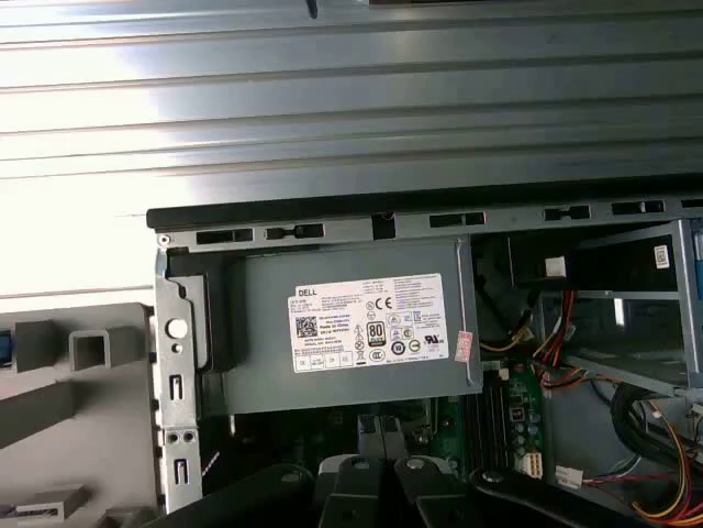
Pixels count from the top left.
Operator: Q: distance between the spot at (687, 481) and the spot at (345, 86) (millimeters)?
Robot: 403 millimeters
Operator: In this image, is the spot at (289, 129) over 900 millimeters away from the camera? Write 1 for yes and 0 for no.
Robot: 0
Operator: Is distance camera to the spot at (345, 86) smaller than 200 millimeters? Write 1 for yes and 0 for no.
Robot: 0
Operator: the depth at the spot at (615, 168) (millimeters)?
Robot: 389 millimeters
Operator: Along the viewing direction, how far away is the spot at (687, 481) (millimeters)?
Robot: 304 millimeters
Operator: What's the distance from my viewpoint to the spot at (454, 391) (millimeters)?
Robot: 216 millimeters
